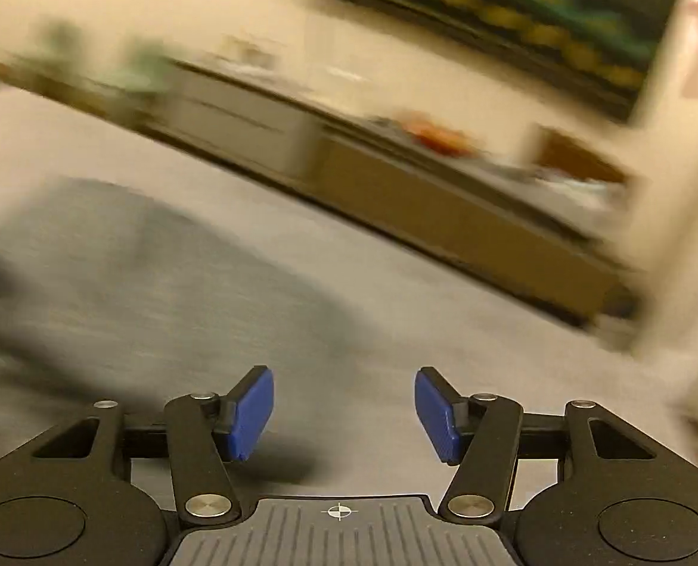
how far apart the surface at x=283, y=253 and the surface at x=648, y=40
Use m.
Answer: 1.57 m
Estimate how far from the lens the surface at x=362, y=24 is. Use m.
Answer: 1.46 m
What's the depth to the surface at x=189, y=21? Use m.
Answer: 1.57 m
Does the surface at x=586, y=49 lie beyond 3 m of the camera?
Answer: no
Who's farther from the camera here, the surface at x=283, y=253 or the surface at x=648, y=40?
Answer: the surface at x=648, y=40
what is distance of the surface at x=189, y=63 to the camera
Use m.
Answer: 1.33 m
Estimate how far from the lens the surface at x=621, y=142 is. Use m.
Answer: 1.39 m
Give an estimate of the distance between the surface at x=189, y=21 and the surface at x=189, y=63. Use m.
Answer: 0.45 m
